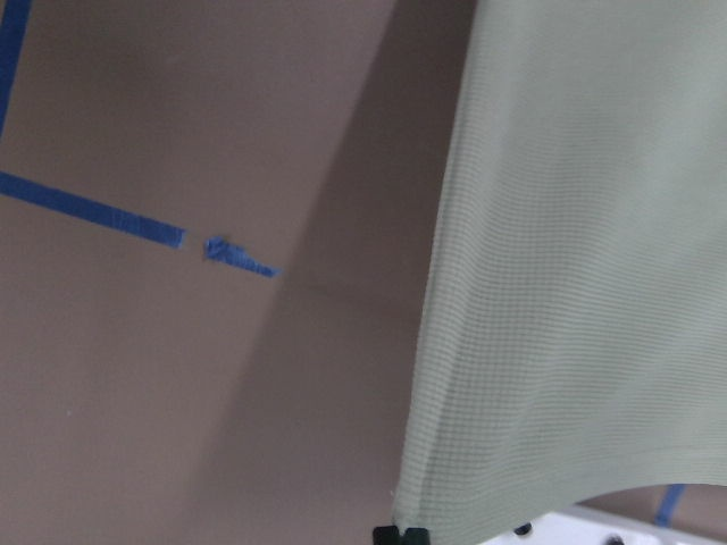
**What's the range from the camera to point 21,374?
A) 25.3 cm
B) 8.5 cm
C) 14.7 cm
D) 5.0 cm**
A

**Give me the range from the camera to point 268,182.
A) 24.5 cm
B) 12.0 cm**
A

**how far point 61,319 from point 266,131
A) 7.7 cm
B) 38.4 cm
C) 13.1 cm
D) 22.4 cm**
C

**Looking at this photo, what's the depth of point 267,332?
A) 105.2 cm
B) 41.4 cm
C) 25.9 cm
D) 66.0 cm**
C

